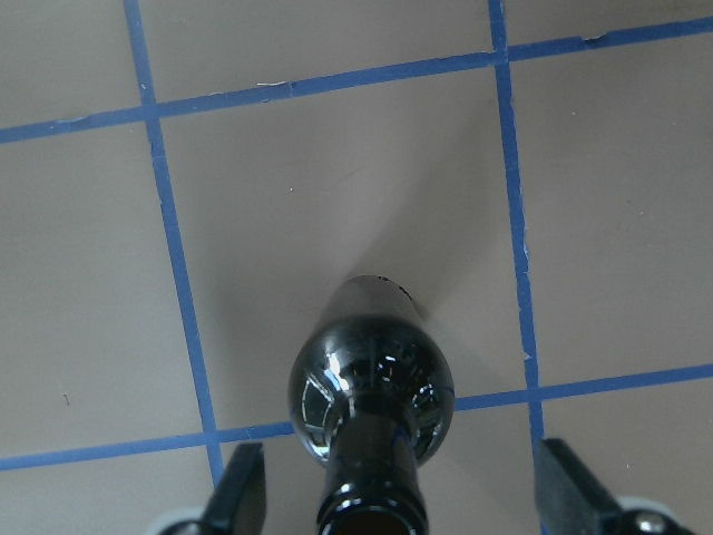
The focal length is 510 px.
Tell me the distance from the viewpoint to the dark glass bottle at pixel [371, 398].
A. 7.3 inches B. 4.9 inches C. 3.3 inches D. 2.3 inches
A
